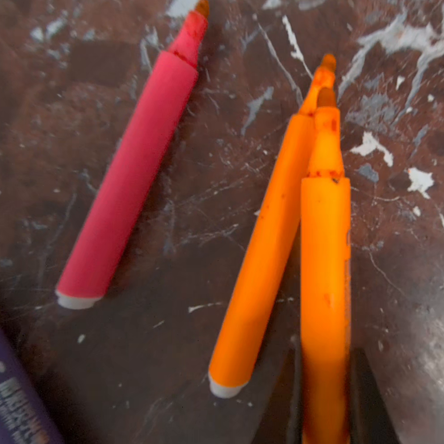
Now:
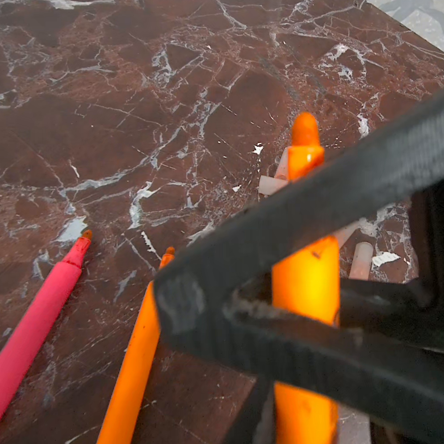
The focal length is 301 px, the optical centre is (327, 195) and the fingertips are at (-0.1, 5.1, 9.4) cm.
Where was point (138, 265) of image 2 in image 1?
[276, 79]
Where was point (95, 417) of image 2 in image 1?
[220, 292]
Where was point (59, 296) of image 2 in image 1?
[171, 108]
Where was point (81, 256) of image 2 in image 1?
[196, 47]
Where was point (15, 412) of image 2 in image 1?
[136, 251]
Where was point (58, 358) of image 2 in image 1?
[176, 197]
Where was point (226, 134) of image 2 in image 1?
out of view
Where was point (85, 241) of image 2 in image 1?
[200, 21]
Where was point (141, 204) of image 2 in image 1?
out of view
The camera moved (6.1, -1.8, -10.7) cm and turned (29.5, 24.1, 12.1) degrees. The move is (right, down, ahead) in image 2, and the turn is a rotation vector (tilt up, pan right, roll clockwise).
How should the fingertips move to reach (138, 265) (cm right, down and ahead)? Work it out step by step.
Match in image 1: (276, 79)
Lens distortion: small
Without the rotation = (276, 79) rotated by (-29.5, -24.1, -12.1) degrees = (121, 265)
Disparity in x = 121 − 138 = -17 px
Pixels from centre = 121 − 327 = -206 px
Depth = (focal length × move right − pixels from centre × move ahead) ÷ disparity = (301 × 6.1 − (-206) × (-10.7)) ÷ (-17) = (1836.1 − 2204.2) ÷ (-17) = -368.1 ÷ (-17) = 21.7 cm
Right of the camera ≈ -13.7 cm
Down from the camera ≈ 4.7 cm
From the fingertips = (right, down, depth) − fingertips = (-13.7, 4.7, 21.7) − (-0.1, 5.1, 9.4) = (-13.6, -0.4, 12.3) cm
Between the fingers? no
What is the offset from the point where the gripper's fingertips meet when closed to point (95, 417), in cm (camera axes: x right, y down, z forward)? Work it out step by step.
Match in image 1: (220, 292)
Lens distortion: small
Without the rotation = (220, 292) rotated by (-29.5, -24.1, -12.1) degrees = (-13, 698)
Disparity in y = 698 − 417 = 281 px
Pixels from centre = 698 − 195 = 503 px
Depth = (focal length × move down − pixels from centre × move ahead) ÷ disparity = (301 × (-1.8) − 503 × (-10.7)) ÷ 281 = (-541.8 − (-5382.1)) ÷ 281 = 4840.3 ÷ 281 = 17.2 cm
Right of the camera ≈ -13.3 cm
Down from the camera ≈ 11.9 cm
From the fingertips = (right, down, depth) − fingertips = (-13.3, 11.9, 17.2) − (-0.1, 5.1, 9.4) = (-13.2, 6.8, 7.8) cm
Between the fingers? no
